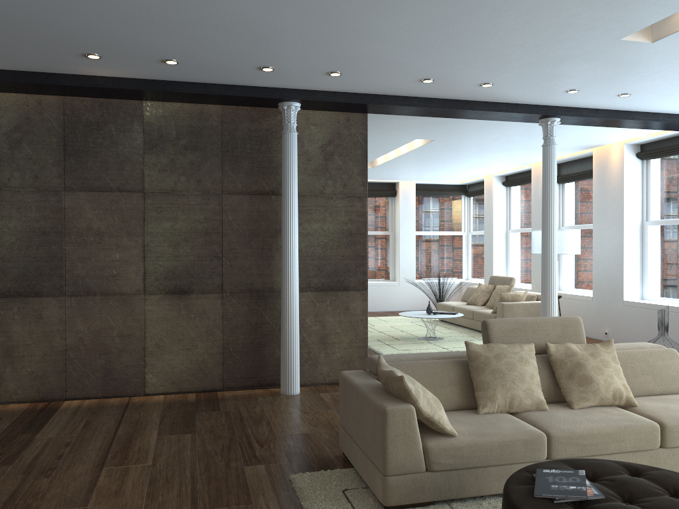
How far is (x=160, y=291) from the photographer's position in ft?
19.1

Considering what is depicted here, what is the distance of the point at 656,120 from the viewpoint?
6713mm

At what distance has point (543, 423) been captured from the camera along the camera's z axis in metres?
3.57

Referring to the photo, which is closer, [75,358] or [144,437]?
[144,437]

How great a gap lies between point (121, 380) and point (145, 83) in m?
2.83

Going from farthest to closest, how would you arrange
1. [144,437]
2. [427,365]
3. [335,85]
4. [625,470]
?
[335,85], [144,437], [427,365], [625,470]

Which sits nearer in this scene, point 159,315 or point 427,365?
point 427,365

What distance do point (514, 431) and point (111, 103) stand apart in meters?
4.66

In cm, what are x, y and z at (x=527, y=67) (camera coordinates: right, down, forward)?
(161, -160, 503)

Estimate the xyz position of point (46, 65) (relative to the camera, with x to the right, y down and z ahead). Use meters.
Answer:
(-2.48, -1.59, 4.97)

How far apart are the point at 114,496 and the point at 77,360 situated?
2.52 meters

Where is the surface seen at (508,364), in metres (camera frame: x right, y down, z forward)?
(1.11, 0.72, 3.86)

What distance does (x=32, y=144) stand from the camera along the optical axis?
5.52 m

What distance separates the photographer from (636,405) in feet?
12.8

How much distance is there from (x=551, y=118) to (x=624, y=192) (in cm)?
298

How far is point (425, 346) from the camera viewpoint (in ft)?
28.2

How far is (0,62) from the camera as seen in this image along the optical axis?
16.0 feet

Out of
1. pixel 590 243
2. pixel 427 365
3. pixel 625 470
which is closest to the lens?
pixel 625 470

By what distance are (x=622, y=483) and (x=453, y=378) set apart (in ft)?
4.37

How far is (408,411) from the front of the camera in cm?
320

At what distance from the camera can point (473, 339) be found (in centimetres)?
927

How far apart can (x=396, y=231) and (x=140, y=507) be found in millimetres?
10945

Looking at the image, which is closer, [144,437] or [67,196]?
[144,437]
